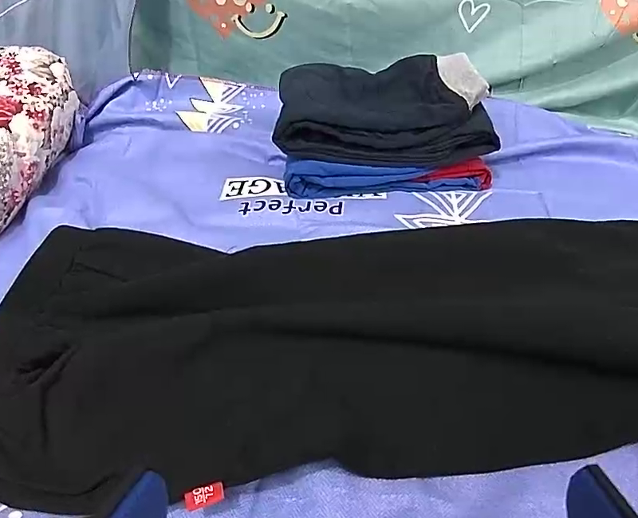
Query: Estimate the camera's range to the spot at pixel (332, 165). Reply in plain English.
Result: Somewhere near 472 millimeters.
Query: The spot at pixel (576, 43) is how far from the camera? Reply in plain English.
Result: 586 millimeters, roughly.
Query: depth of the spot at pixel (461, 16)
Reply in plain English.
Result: Maybe 604 millimeters.
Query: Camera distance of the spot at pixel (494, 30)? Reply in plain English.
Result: 608 millimeters or so.
